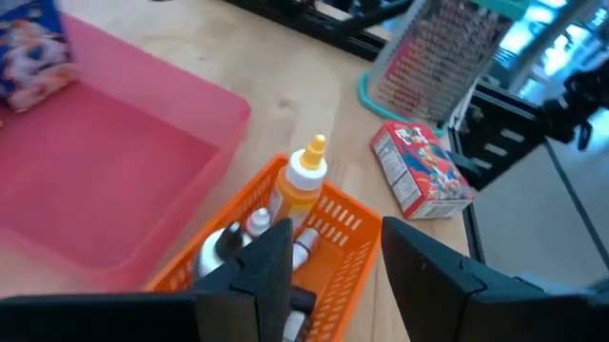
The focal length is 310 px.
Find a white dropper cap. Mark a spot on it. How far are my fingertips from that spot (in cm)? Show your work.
Where the fingertips would meet: at (335, 227), depth ≈ 11.0 cm
White dropper cap: at (259, 221), depth ≈ 23.5 cm
Forward = object depth − fingertip depth = 23.5 − 11.0 = 12.5 cm
Right of the fingertips ≈ -4.6 cm
Down from the fingertips ≈ 1.7 cm
Distance = √(forward² + right² + down²) = √(12.5² + (-4.6)² + 1.7²) = 13.4 cm
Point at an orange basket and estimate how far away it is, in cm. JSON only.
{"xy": [335, 271], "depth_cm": 27.6}
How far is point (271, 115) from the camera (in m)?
0.39
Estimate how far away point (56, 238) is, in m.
0.23
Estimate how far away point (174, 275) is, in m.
0.19
